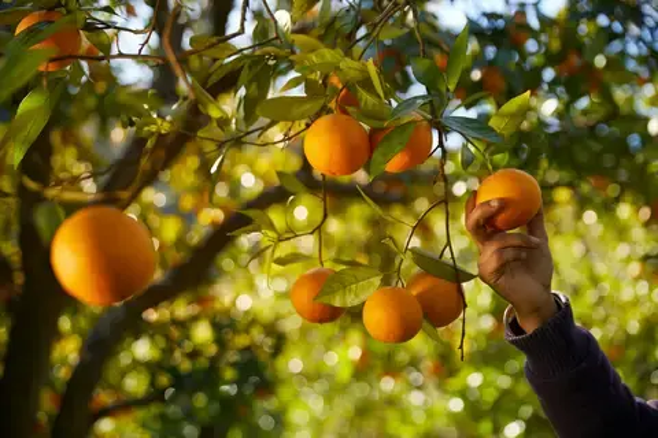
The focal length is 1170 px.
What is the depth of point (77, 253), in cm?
87.4
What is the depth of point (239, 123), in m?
1.21
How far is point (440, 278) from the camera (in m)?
1.03
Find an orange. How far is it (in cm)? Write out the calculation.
Location: (102, 255)
Edges: (52, 244), (154, 267)
Size in the image = √((154 − 52)² + (267 − 244)²) = 105 px
Actual size ≈ 7.8 cm
Distance from the camera = focal length × actual size ÷ size in the image = 1170 × 7.8 ÷ 105 = 86.9 cm
